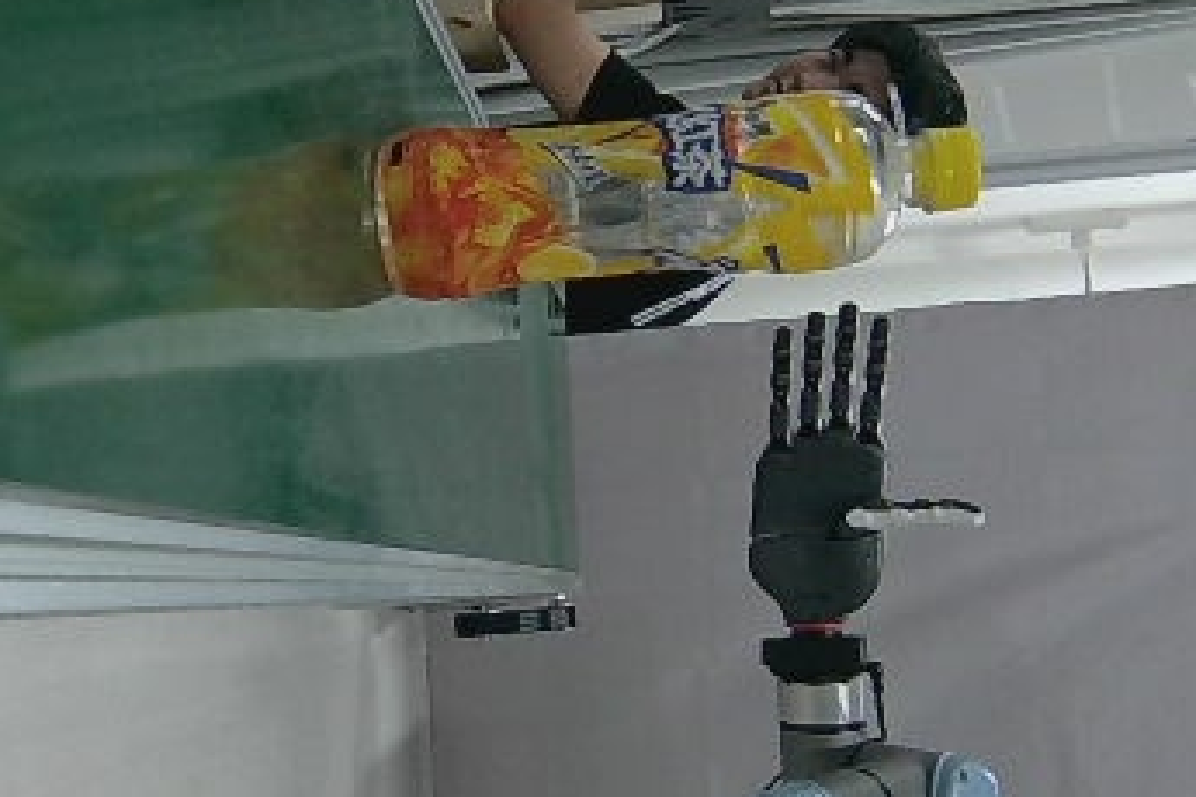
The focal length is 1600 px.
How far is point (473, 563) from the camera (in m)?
0.803
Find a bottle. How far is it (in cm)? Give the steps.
Location: (788, 185)
Edge pixels: (671, 116), (685, 267)
Span in the image = sqrt((685 - 671)**2 + (267 - 116)**2) = 152 px
Physical span ~ 5.6 cm
Distance = focal length * physical span / span in the image = 1600 * 5.6 / 152 = 58.9 cm
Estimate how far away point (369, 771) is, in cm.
145.9
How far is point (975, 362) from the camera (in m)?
1.717
